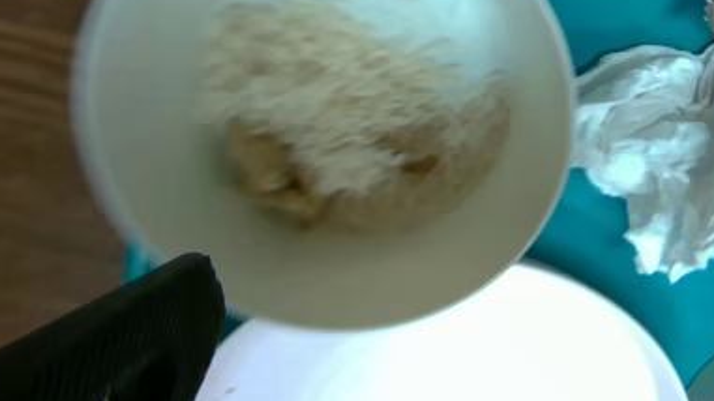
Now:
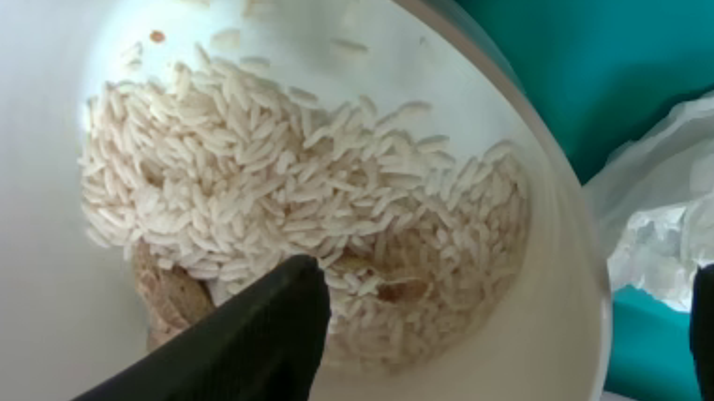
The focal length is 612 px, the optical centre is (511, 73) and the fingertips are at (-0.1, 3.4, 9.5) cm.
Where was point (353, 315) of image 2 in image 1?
[381, 183]
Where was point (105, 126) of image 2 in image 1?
[229, 29]
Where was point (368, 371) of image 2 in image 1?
[384, 227]
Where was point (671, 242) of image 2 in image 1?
[596, 139]
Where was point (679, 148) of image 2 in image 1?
[605, 80]
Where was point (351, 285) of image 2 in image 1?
[386, 158]
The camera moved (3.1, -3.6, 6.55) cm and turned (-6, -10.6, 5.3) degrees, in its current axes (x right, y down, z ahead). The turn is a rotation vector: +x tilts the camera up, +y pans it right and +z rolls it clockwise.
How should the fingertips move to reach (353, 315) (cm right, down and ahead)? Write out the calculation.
Match in image 1: (381, 183)
Lens distortion: small
With the camera's turn undone = (381, 183) rotated by (6, 10.6, -5.3) degrees = (504, 122)
Parallax in y = 122 − 315 = -193 px
Pixels from centre = 122 − 73 = 49 px
Depth = (focal length × move down − pixels from centre × move ahead) ÷ parallax = (612 × (-3.6) − 49 × 6.55) ÷ (-193) = (-2203.2 − 320.95) ÷ (-193) = -2524.15 ÷ (-193) = 13.1 cm
Right of the camera = (x − centre x) × depth ÷ focal length = (353 − 511) × 13.1 ÷ 612 = -3.4 cm
Down from the camera = (y − centre y) × depth ÷ focal length = (315 − 73) × 13.1 ÷ 612 = 5.2 cm
From the fingertips = (right, down, depth) − fingertips = (-3.4, 5.2, 13.1) − (-0.1, 3.4, 9.5) = (-3.3, 1.8, 3.6) cm
If I closed now, would that point be between the fingertips? no
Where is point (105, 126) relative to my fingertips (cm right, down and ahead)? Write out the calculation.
Match in image 1: (229, 29)
Lens distortion: small
With the camera's turn undone = (229, 29) rotated by (6, 10.6, -5.3) degrees = (349, -11)
Parallax in x = 349 − 105 = 244 px
Pixels from centre = 349 − 511 = -162 px
Depth = (focal length × move right − pixels from centre × move ahead) ÷ parallax = (612 × 3.1 − (-162) × 6.55) ÷ 244 = (1897.2 − (-1061.1)) ÷ 244 = 2958.3 ÷ 244 = 12.1 cm
Right of the camera = (x − centre x) × depth ÷ focal length = (105 − 511) × 12.1 ÷ 612 = -8.0 cm
Down from the camera = (y − centre y) × depth ÷ focal length = (126 − 73) × 12.1 ÷ 612 = 1.0 cm
From the fingertips = (right, down, depth) − fingertips = (-8.0, 1.0, 12.1) − (-0.1, 3.4, 9.5) = (-7.9, -2.4, 2.6) cm
If I closed now, would that point be between the fingertips? no
